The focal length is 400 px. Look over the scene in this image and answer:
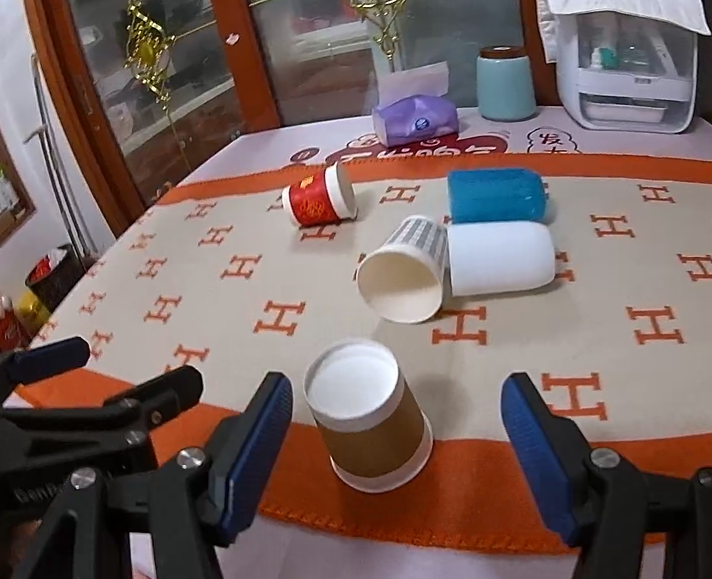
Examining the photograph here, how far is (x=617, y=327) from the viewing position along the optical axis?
27.4 cm

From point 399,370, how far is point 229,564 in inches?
7.14

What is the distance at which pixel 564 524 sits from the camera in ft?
0.21

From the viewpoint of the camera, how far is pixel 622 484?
62mm

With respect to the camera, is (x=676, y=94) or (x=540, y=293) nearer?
(x=540, y=293)

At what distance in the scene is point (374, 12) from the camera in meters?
0.69

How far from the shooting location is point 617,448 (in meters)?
0.20

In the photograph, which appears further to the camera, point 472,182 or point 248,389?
point 472,182

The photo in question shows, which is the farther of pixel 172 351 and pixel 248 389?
pixel 172 351

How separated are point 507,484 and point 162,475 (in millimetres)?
213

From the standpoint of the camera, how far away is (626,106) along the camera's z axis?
50.8cm

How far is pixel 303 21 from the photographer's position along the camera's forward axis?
2.428 ft

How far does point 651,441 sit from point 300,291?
34.4 cm

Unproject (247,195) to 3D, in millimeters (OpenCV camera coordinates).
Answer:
(-183, -153, 631)

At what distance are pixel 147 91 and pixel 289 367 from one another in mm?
1165

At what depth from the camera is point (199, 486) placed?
76 millimetres

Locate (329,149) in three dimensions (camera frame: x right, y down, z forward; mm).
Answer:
(-54, -262, 713)

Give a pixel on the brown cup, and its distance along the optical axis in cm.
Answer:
(369, 414), 19.2 cm
